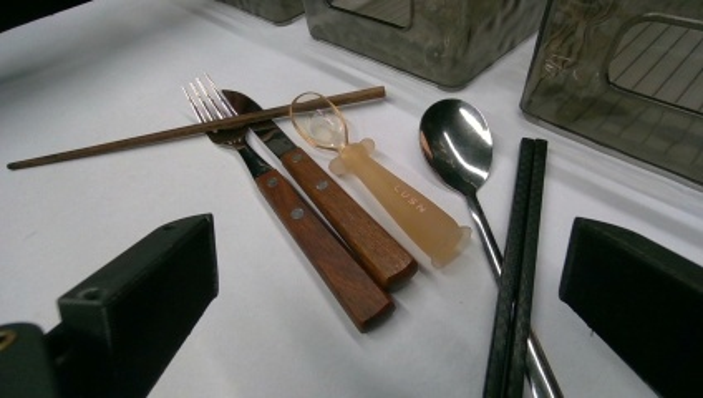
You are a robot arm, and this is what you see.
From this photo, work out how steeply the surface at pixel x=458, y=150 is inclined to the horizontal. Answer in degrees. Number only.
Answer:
23
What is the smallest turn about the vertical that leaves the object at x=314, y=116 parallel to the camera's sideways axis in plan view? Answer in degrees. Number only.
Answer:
61
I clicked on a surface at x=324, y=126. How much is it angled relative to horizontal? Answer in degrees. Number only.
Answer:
5
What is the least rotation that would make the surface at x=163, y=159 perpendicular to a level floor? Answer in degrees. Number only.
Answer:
90
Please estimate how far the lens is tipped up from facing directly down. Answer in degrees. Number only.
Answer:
41
